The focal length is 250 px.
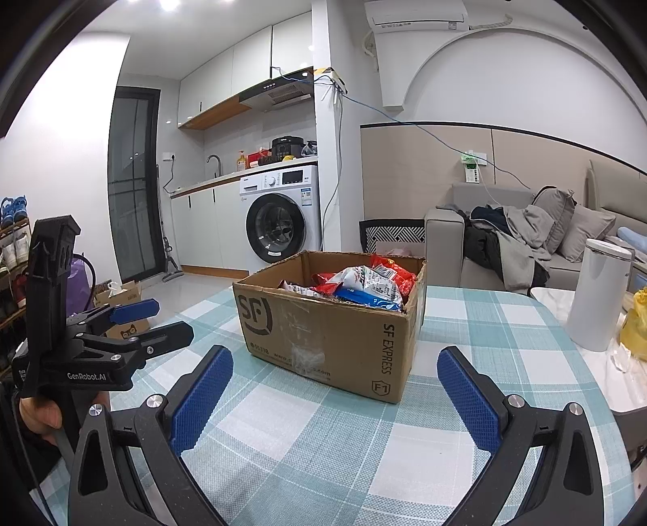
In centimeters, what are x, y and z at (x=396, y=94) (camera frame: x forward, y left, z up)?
(177.4, -56.7, 171.7)

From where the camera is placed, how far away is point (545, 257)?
975 mm

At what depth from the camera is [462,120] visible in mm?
1641

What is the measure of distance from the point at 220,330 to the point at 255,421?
0.22 metres

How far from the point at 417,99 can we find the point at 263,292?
2.36m

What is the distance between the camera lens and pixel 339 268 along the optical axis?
405mm

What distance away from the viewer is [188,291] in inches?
78.60

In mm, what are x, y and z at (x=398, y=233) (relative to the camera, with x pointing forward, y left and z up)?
(1974, -527, 380)

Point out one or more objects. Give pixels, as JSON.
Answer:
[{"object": "yellow bag", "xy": [636, 323]}, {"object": "white cylindrical bin", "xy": [598, 293]}]

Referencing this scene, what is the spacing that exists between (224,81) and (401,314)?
3.03m

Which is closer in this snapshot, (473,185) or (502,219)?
(502,219)

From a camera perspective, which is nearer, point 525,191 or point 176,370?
point 176,370

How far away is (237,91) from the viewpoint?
1.83m

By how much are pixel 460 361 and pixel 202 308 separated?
52.3cm

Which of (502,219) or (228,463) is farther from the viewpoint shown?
(502,219)

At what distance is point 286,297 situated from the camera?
0.25m

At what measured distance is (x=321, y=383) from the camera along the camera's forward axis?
0.28 m

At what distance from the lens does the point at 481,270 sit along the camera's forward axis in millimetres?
1119
